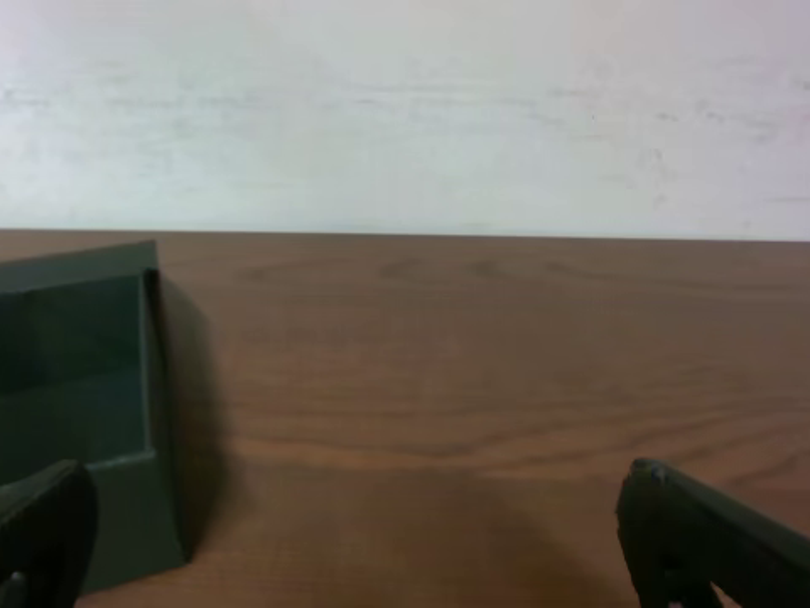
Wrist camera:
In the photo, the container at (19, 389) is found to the left of the gripper.
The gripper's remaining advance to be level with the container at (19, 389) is 25cm.
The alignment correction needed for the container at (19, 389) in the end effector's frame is 23cm to the left and 14cm down.
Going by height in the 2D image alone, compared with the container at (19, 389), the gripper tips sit lower.
